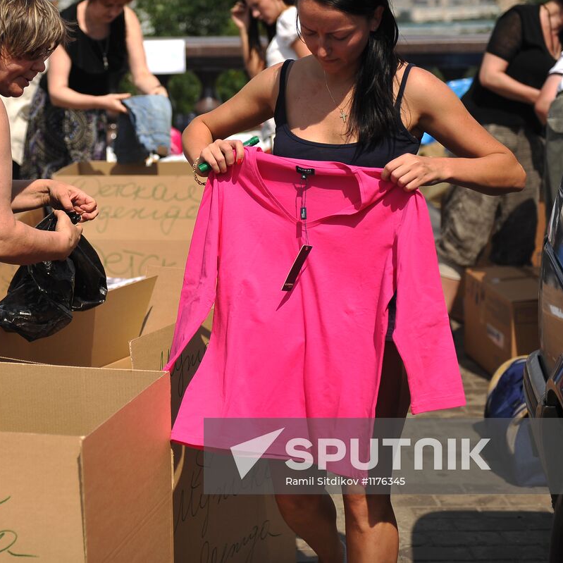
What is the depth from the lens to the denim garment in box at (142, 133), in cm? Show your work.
Opposite edges: (141, 95), (141, 164)
Actual size across the line of sight: about 33.0 cm
Apparent size = 164 - 95 = 69 px
Focal length: about 980 px
Distance = focal length * actual size / apparent size = 980 * 33.0 / 69 = 468.7 cm
